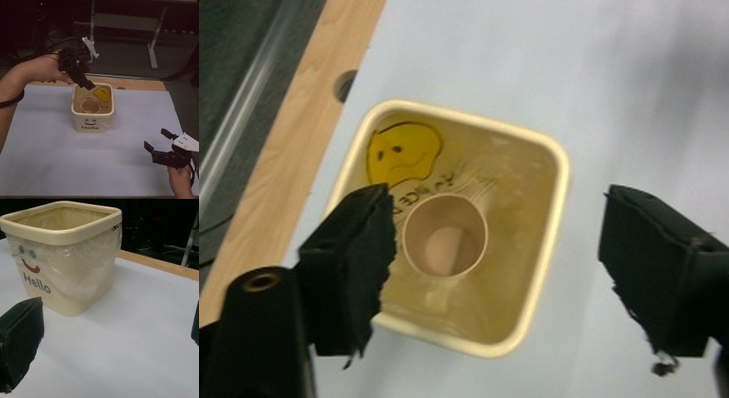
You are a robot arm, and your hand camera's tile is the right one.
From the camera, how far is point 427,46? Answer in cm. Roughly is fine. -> 45cm
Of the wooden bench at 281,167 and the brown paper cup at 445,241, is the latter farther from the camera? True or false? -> False
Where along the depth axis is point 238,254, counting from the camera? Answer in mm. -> 436mm
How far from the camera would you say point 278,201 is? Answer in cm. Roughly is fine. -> 45cm
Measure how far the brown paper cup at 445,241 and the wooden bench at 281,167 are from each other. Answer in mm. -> 243mm
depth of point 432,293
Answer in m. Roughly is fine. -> 0.36m
